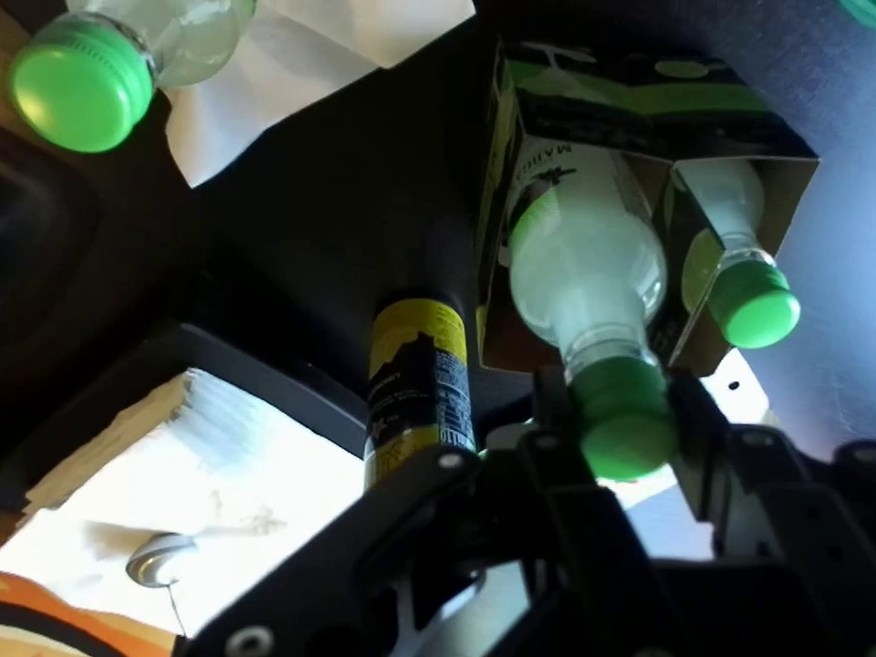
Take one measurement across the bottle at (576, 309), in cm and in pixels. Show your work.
Real size ≈ 4.2 cm
Edges: (519, 313), (658, 305)
Size in pixels = √((658 - 519)² + (313 - 305)²) = 139 px
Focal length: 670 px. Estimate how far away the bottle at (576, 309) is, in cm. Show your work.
Distance = focal length · real size / size in pixels = 670 · 4.2 / 139 = 20.2 cm
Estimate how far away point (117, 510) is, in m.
0.372
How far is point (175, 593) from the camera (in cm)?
41.1
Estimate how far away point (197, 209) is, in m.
0.359
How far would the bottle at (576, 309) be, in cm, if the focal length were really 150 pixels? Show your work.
Distance = focal length · real size / size in pixels = 150 · 4.2 / 139 = 4.5 cm
